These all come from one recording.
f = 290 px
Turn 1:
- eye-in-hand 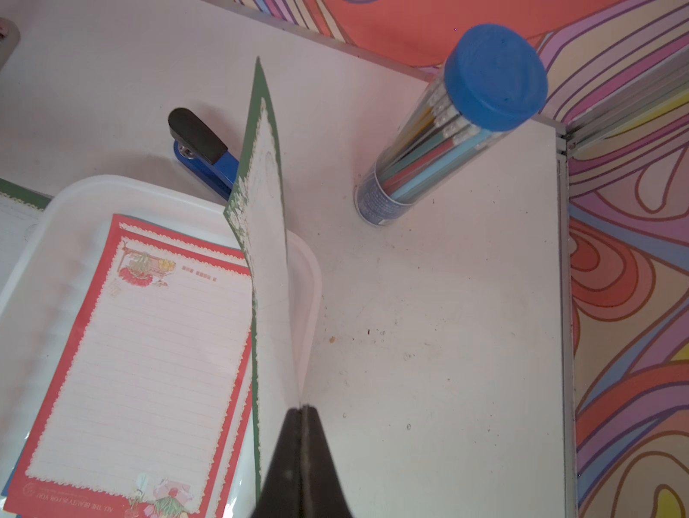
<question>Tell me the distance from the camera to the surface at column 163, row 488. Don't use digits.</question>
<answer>Two hundred fifty-five millimetres</answer>
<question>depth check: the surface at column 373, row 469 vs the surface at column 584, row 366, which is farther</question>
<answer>The surface at column 584, row 366</answer>
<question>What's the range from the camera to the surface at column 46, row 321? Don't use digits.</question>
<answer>Two hundred thirty-nine millimetres</answer>
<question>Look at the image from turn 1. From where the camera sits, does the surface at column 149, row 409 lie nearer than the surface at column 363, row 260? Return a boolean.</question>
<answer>True</answer>
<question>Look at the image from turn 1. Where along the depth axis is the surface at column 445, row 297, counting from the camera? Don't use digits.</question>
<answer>Three hundred ninety-eight millimetres</answer>
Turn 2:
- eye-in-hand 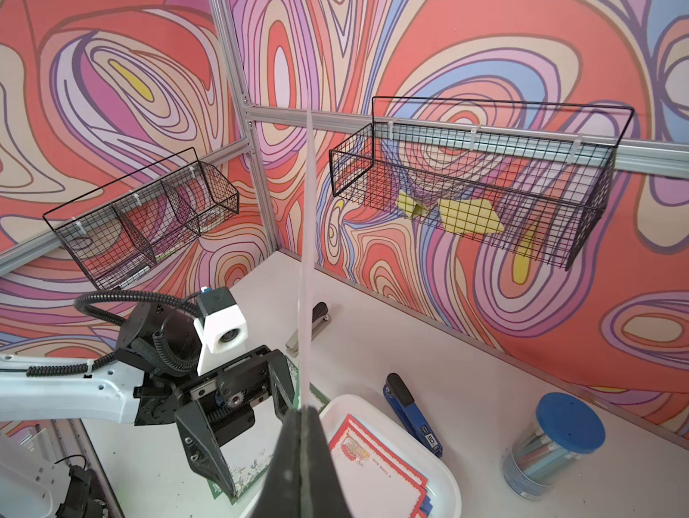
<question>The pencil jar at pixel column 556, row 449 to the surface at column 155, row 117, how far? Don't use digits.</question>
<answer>Nine hundred thirty-one millimetres</answer>
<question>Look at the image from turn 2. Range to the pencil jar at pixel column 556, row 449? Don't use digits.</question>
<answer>Four hundred twenty-one millimetres</answer>
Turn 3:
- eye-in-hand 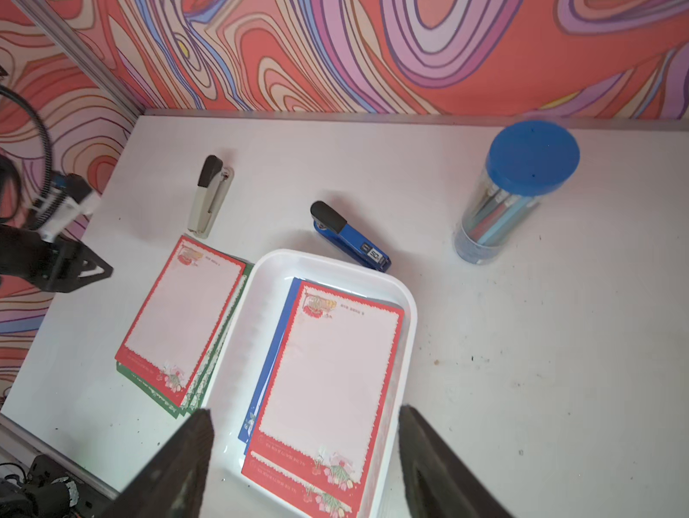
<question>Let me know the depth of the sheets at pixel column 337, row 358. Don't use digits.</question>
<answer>Four hundred forty-seven millimetres</answer>
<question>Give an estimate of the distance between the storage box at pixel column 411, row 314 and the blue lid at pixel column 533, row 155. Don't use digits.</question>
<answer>Two hundred four millimetres</answer>
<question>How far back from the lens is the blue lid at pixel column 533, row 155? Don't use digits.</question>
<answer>Two hundred eighty-six millimetres</answer>
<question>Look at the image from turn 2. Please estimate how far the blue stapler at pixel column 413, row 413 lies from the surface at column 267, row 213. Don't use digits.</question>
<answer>Seven hundred twenty-eight millimetres</answer>
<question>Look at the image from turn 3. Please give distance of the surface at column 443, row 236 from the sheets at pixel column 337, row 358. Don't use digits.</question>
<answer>Two hundred forty-eight millimetres</answer>
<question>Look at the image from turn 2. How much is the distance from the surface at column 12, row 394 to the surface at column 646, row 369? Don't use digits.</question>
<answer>Nine hundred fifty-three millimetres</answer>
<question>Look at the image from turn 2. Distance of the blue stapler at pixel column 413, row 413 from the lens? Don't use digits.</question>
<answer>Five hundred ninety millimetres</answer>
